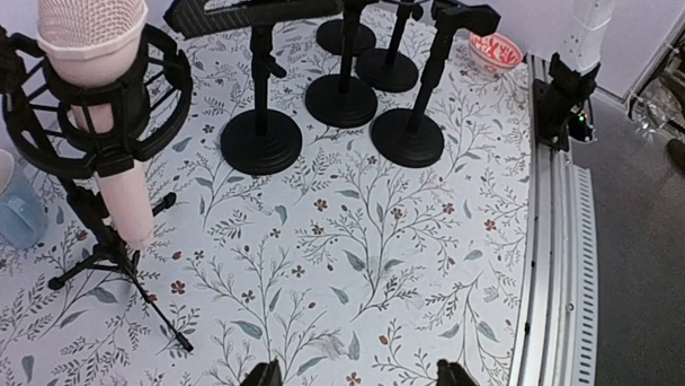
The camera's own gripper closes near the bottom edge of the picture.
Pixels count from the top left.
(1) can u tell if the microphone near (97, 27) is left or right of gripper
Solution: Going by the photo, left.
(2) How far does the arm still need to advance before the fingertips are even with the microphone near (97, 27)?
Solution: Estimated 6.6 centimetres.
